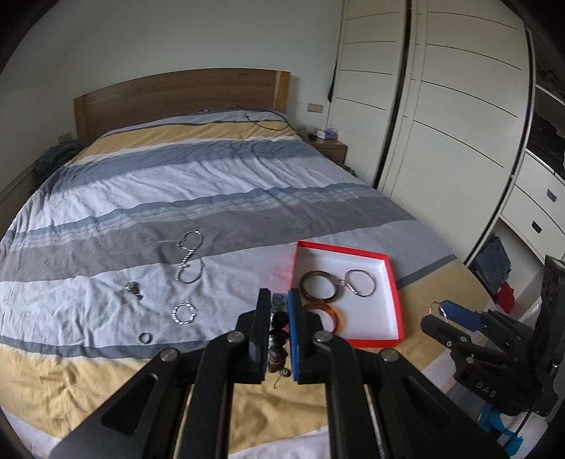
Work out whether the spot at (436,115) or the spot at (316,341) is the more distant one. The spot at (436,115).
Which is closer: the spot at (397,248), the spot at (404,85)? The spot at (397,248), I think.
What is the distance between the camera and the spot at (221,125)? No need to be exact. The spot at (221,125) sits about 126 centimeters away.
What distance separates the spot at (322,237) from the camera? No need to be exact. Around 51 centimeters.
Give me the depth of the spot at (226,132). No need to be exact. Its depth is about 123 centimeters.
